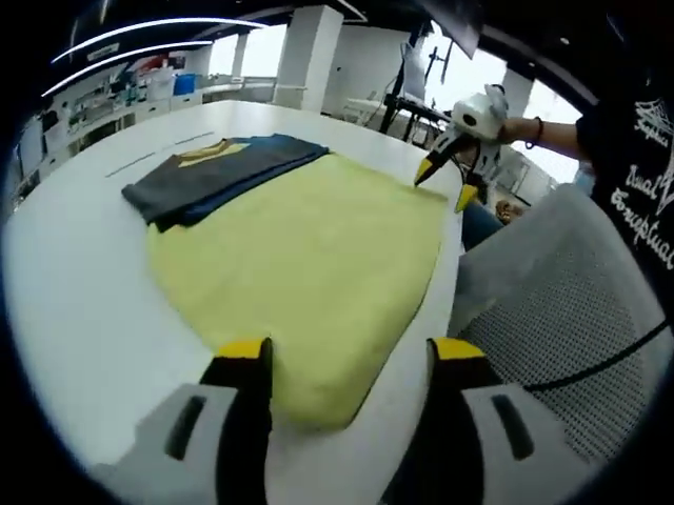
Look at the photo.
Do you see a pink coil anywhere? nope
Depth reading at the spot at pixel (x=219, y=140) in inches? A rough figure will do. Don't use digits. fifteen inches
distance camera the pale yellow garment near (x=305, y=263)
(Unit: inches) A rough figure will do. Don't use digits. seven inches
